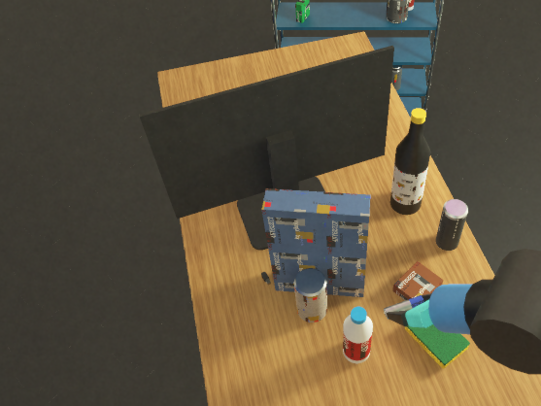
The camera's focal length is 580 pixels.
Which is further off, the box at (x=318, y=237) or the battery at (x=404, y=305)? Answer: box
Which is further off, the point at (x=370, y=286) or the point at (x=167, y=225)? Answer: point at (x=167, y=225)
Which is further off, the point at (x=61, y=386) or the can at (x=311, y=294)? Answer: point at (x=61, y=386)
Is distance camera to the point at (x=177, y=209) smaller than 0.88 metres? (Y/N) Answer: N
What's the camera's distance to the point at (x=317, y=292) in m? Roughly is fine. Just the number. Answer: 1.2
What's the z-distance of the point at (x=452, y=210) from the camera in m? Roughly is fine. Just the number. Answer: 1.2
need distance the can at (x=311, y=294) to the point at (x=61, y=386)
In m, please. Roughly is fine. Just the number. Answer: 1.3
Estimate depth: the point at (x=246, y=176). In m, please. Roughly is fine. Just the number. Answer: 1.3
